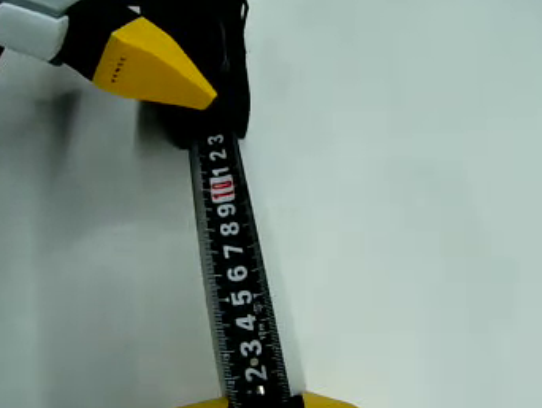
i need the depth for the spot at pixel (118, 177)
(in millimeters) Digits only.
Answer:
166
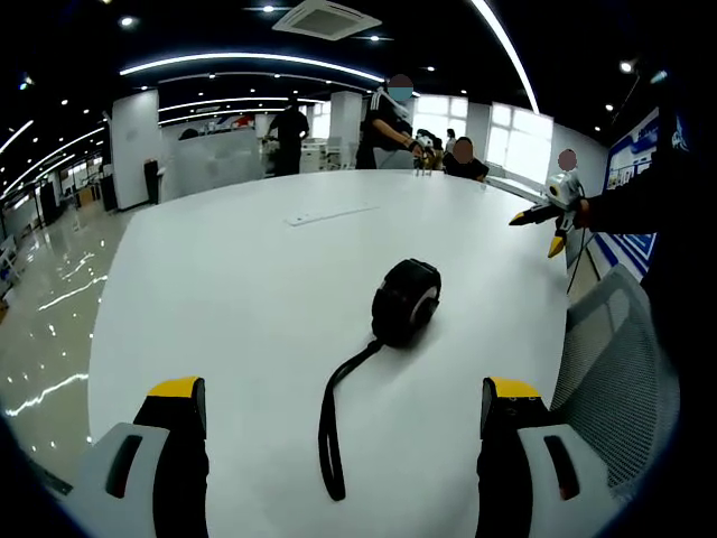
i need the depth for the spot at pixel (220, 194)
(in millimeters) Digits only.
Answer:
778
